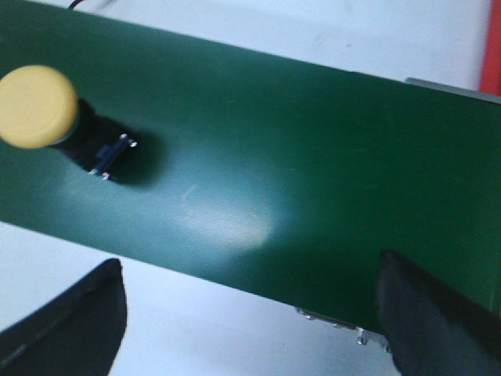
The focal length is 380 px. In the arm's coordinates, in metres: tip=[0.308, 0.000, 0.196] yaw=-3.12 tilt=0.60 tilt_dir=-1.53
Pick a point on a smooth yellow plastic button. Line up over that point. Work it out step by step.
Smooth yellow plastic button: at (39, 99)
Going straight down, the gripper lands at: (260, 279)
Error right in the picture ≈ -0.086 m
Error up in the picture ≈ 0.073 m
Picture right, in the arm's axes = (cos(yaw), sin(yaw)) = (cos(-3.12), sin(-3.12)) = (-1.000, -0.022)
Picture up, in the arm's axes = (-sin(yaw), cos(yaw)) = (0.022, -1.000)
Move = error right × picture right + error up × picture up = -0.086 × (-1.000, -0.022) + 0.073 × (0.022, -1.000) = (0.088, -0.071) m
Target = tip + move = (0.308, 0.000) + (0.088, -0.071) = (0.396, -0.071) m
Length of the move = √(0.088² + (-0.071)²) = 0.113 m
Already lined up (within 0.02 m)? 0.113 ≥ 0.02, so no
